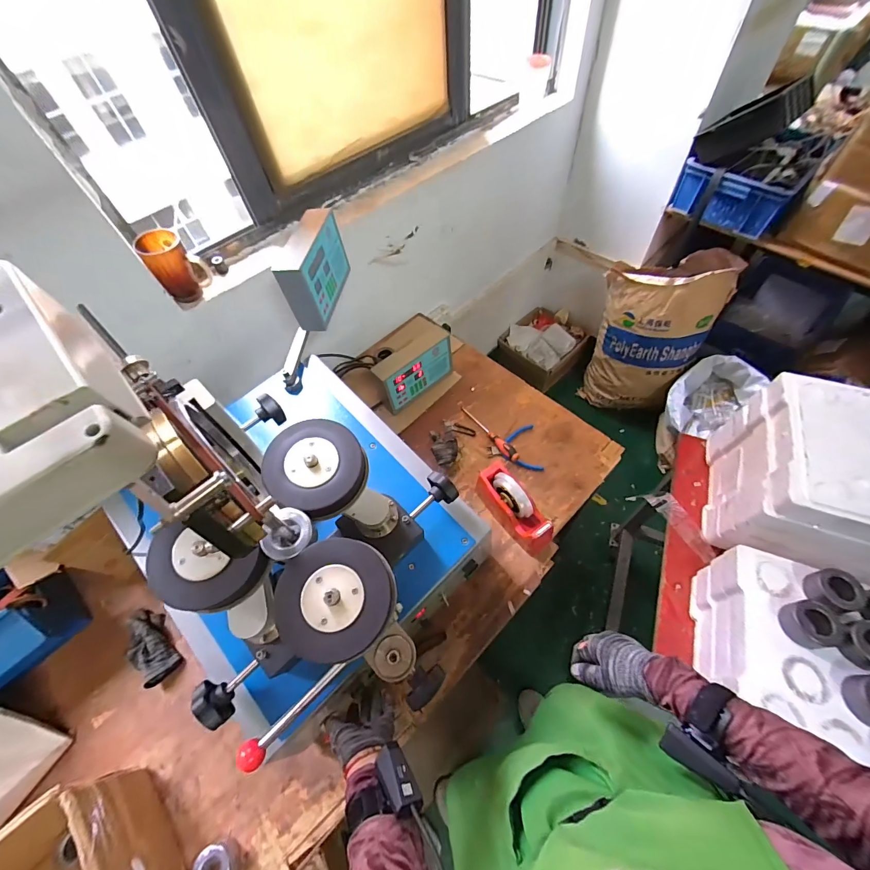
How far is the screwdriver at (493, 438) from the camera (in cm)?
100.2
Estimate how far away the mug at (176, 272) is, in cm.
76.7
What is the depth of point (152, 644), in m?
0.772
